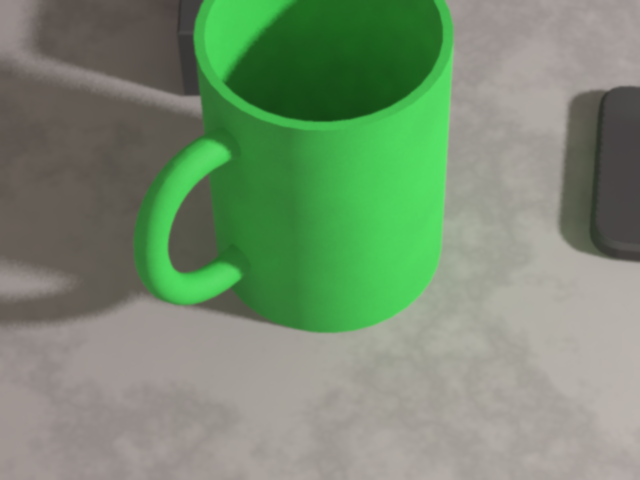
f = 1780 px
A straight line from the mug seen at (312, 186) to pixel (265, 288) would be 2.4 inches long.
A straight line from pixel (137, 292) to pixel (460, 151) would be 4.8 inches long.
A straight line from pixel (198, 276) to pixel (552, 202) would be 5.1 inches long.
A straight line from pixel (376, 265) to pixel (352, 438) would be 2.1 inches long.
The distance from the camera to the mug seen at (312, 186) is 19.9 inches.
